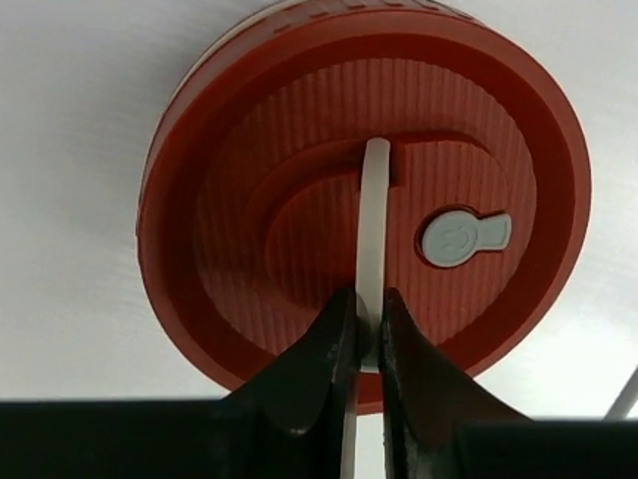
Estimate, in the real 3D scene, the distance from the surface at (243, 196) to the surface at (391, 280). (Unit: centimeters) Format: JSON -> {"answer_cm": 4.3}
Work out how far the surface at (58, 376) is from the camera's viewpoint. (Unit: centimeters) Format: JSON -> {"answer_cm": 22.1}
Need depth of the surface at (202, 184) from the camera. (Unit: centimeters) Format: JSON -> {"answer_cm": 13.0}
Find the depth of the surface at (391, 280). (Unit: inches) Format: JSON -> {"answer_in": 5.7}
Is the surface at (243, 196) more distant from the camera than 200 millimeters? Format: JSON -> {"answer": false}
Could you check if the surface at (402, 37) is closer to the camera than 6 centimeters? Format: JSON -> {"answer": false}
